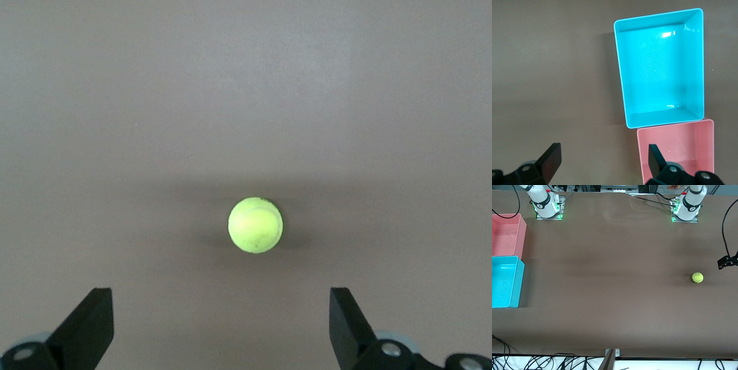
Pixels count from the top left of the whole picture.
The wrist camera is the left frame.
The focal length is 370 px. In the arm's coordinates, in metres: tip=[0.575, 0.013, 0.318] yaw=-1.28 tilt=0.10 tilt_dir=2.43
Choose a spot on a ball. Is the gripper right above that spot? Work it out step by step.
Ball: pixel (254, 224)
Spot straight below the gripper: (258, 169)
Offset right in the picture ~ -0.004 m
Offset up in the picture ~ -0.055 m
Picture right, in the arm's axes = (cos(yaw), sin(yaw)) = (cos(-1.28), sin(-1.28)) = (0.287, -0.958)
Picture up, in the arm's axes = (-sin(yaw), cos(yaw)) = (0.958, 0.287)
Move = offset right * picture right + offset up * picture up = -0.004 * (0.287, -0.958) + (-0.055) * (0.958, 0.287) = (-0.054, -0.012) m
Target = tip + move = (0.575, 0.013) + (-0.054, -0.012) = (0.521, 0.001) m
Length of the move = sqrt((-0.054)**2 + (-0.012)**2) = 0.055 m
Lined up (within 0.02 m)? 0.055 >= 0.02, so no
